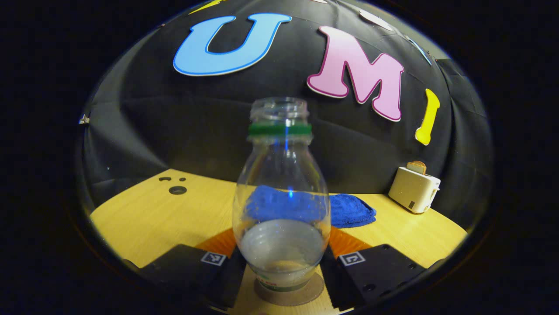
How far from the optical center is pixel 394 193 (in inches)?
16.56

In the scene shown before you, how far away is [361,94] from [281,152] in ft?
1.30

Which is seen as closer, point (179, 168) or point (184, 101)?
point (184, 101)

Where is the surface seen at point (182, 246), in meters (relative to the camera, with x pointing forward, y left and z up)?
(0.061, 0.068, -0.068)

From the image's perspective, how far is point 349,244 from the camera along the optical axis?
74mm

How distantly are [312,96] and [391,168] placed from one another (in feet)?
1.49

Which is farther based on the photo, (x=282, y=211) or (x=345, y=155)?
(x=345, y=155)

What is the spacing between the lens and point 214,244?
0.256 ft

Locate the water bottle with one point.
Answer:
(281, 205)

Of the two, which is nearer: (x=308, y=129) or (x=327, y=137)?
(x=308, y=129)

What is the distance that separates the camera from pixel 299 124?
0.07 metres

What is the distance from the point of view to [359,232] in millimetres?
250

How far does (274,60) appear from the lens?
0.27m

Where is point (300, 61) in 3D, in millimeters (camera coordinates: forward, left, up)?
(272, -53, 285)

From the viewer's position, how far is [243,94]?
30.2 centimetres

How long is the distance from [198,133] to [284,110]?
347 millimetres

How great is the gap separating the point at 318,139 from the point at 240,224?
33.7cm

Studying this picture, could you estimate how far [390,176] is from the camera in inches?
17.90
